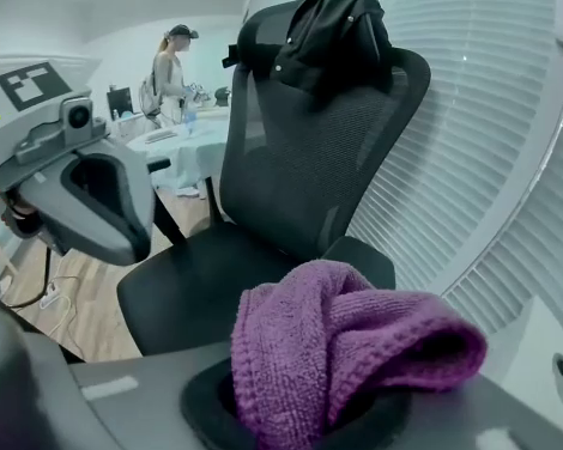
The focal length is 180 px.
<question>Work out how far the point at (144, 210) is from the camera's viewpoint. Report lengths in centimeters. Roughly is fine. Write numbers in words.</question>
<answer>eleven centimetres</answer>
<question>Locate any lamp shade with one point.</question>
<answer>not in view</answer>
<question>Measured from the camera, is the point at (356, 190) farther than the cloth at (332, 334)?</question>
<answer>yes</answer>
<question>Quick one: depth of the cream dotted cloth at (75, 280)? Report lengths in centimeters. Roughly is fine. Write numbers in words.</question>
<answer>no cream dotted cloth in view</answer>
